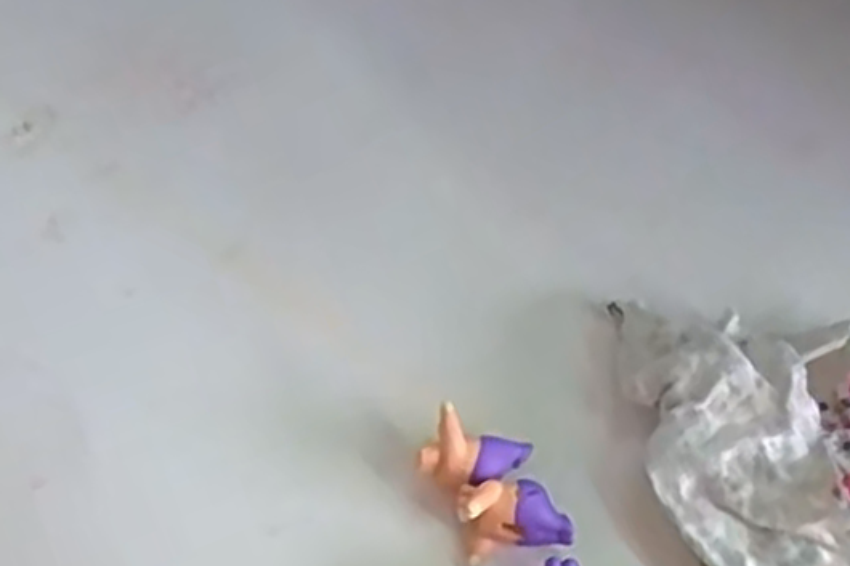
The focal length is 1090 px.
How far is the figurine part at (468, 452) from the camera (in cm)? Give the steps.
Edges: (439, 411), (529, 457)
Actual size ≈ 2.8 cm
Size in the image = √((529 - 439)² + (457 - 411)²) = 101 px
Depth = focal length · actual size / size in the image = 1090 · 2.8 / 101 = 30.2 cm
